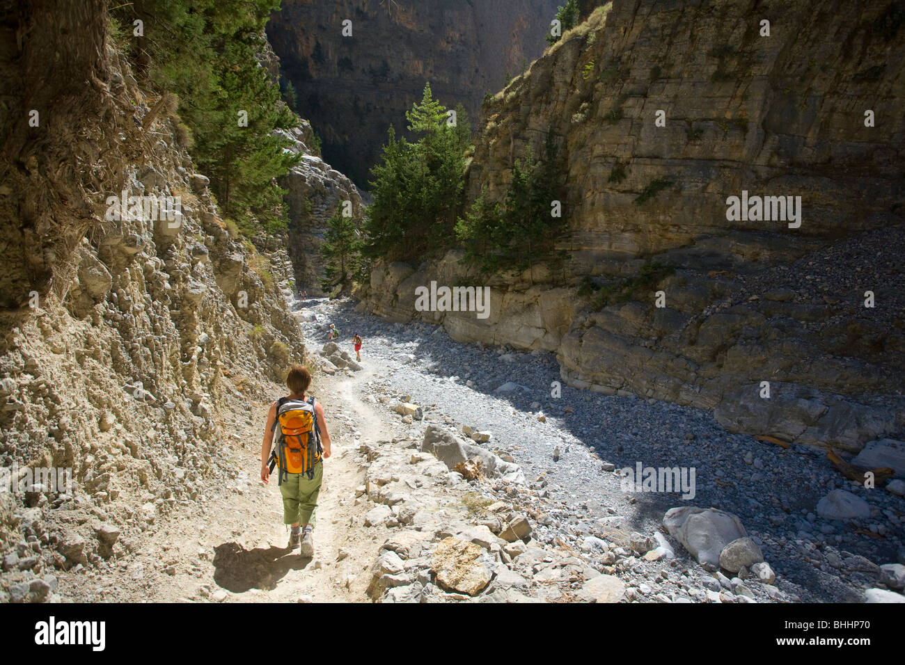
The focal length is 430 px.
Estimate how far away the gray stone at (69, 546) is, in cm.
327.7
